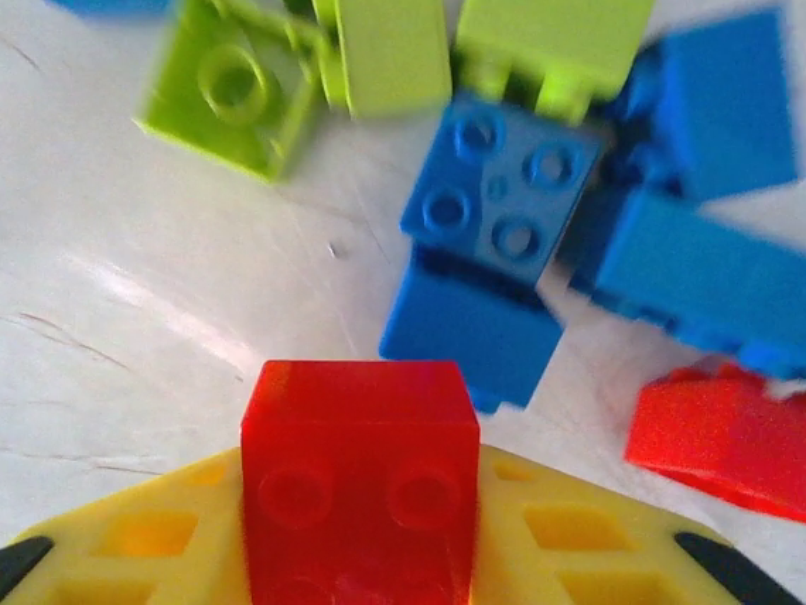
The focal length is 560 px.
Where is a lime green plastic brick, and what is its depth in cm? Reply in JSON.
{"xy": [556, 17], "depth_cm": 9.7}
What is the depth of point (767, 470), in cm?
10.5
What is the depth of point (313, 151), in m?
0.136
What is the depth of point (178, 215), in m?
0.141
